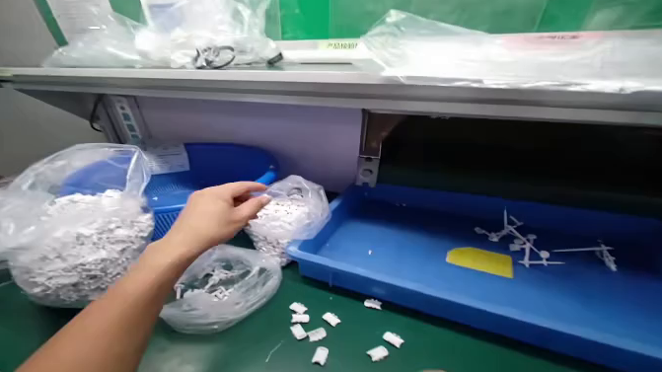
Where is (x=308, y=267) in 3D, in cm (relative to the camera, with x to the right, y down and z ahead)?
(-3.6, 16.7, 47.8)

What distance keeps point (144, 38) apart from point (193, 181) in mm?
406

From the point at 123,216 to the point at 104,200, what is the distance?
0.05m

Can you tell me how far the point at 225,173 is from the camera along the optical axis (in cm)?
73.7

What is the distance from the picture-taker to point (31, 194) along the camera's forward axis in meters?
0.36

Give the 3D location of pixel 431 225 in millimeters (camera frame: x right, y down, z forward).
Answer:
(204, 107, 658)

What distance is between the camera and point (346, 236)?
600 millimetres

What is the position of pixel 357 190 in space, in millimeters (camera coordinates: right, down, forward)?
(60, 13, 743)

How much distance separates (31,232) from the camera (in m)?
0.32

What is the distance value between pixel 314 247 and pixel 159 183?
0.47m

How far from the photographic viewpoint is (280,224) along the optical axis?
1.715 ft

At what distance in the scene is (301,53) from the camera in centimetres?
56.2

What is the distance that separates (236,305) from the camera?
40.7cm

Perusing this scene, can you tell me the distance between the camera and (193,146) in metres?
0.78

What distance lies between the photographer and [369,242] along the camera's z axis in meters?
0.59
